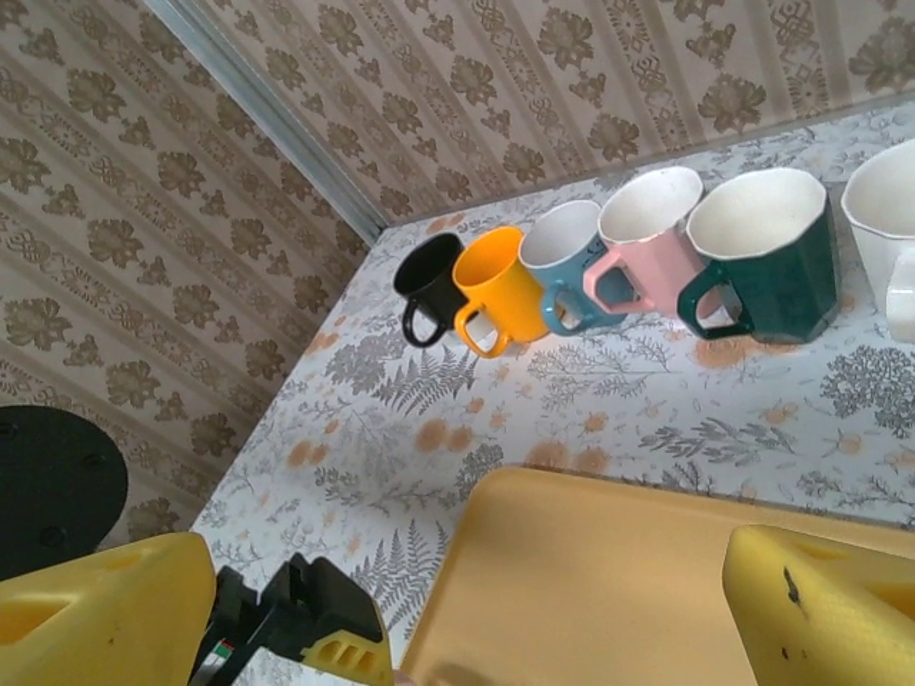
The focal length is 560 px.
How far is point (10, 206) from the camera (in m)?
0.67
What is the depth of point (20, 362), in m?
0.67
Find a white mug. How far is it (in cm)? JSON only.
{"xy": [878, 199], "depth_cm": 33.6}
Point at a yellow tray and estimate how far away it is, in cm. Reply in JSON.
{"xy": [576, 579], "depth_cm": 39.1}
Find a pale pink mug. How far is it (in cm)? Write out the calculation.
Location: (644, 220)
Endpoints: (641, 310), (647, 173)
Size in pixels = sqrt((647 - 641)^2 + (310 - 173)^2) = 137 px
Real size: about 11.2 cm
Distance from the camera = focal length * real size / size in pixels = 560 * 11.2 / 137 = 45.8 cm
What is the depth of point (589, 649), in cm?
35.7
